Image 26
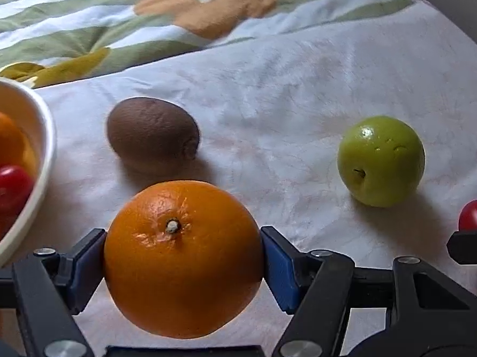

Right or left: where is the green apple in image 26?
right
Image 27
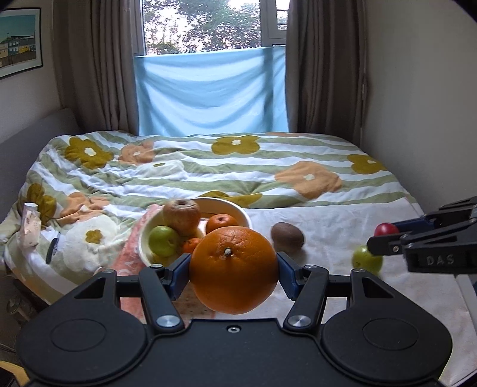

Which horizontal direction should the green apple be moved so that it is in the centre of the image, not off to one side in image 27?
left
